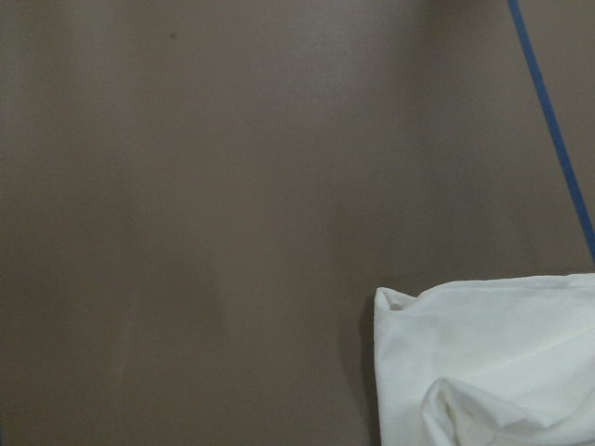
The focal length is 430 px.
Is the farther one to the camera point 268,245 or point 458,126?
point 458,126

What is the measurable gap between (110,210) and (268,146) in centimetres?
10.7

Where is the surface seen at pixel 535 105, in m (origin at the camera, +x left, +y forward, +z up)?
(-0.189, 0.342, 0.095)

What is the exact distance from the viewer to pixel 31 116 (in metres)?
0.262

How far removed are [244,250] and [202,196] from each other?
0.142 feet

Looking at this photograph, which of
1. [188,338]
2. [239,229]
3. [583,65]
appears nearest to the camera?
[188,338]

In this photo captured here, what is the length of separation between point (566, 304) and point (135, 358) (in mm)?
287

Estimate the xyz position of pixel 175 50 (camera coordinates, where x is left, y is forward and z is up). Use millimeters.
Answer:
(82, 291, 118)

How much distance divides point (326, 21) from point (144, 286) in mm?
227

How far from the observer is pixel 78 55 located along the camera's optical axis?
0.907ft

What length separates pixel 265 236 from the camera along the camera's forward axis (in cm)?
27.4

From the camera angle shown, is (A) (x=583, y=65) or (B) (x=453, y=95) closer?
(B) (x=453, y=95)

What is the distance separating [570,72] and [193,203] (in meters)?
0.324

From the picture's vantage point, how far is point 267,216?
27.7 centimetres

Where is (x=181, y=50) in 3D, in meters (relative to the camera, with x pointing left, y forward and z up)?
(0.078, 0.292, 0.118)

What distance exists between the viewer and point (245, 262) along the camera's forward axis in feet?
0.880

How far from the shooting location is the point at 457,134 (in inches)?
12.61

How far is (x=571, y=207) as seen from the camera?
326 millimetres

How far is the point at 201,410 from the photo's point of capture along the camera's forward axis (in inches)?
9.61

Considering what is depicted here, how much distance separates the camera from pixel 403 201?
11.77 inches

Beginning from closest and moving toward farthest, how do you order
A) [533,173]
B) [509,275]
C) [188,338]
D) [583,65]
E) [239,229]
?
1. [188,338]
2. [239,229]
3. [509,275]
4. [533,173]
5. [583,65]

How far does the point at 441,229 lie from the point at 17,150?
27.4cm

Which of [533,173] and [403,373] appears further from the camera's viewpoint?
[533,173]
